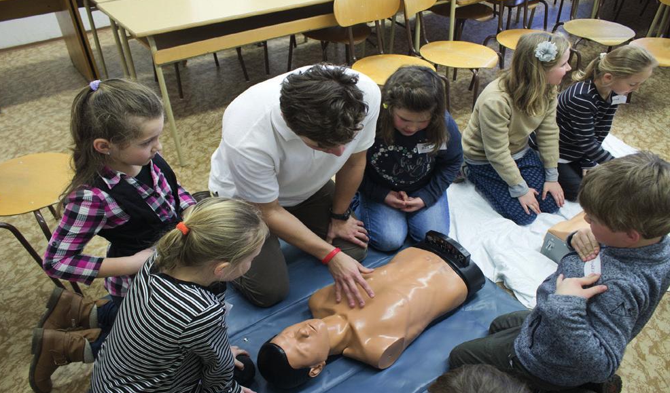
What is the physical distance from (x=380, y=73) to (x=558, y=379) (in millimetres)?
2086

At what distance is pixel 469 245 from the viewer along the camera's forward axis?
6.92 feet

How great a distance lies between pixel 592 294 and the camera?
100 centimetres

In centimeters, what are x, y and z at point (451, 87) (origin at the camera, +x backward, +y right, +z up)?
(-369, 96, 90)

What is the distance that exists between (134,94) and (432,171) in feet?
4.26

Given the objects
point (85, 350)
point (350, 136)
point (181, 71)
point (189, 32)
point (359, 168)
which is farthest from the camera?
point (181, 71)

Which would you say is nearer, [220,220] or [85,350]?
[220,220]

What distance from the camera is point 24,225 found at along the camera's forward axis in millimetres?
2388

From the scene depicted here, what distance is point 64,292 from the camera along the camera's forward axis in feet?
5.15

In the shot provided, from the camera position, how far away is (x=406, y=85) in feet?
5.21

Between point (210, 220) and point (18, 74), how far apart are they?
13.2 feet

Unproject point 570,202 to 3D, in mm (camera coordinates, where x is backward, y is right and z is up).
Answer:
(-2330, 1225, -32)

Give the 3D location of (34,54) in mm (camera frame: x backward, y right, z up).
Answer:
(-4325, -2900, 1370)

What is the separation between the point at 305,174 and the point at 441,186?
28.0 inches

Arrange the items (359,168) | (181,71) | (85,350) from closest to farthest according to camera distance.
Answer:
(85,350), (359,168), (181,71)

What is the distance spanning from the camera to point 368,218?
2.02m

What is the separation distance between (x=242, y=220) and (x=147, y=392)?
521 millimetres

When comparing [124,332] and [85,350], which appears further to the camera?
[85,350]

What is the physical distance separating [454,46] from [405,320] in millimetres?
2329

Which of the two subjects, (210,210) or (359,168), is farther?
(359,168)

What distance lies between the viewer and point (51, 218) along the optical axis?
238 cm

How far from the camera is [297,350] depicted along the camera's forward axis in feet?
4.43

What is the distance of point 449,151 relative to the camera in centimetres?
193
